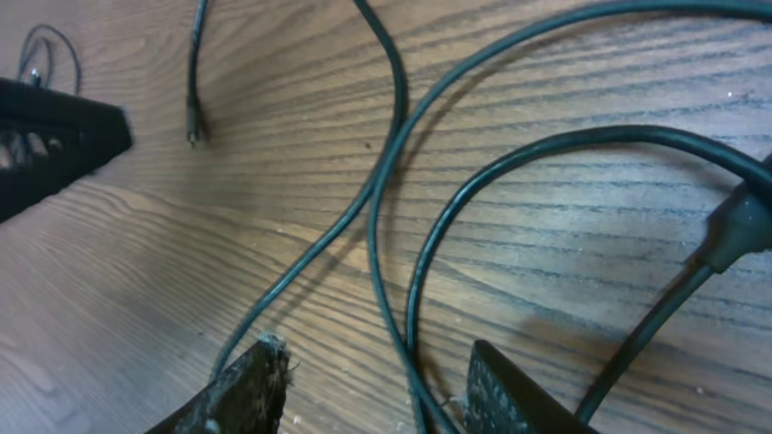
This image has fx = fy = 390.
Is the small plug at (738, 236) at a distance of less than 14 centimetres from the tips of the gripper fingers? Answer: Yes
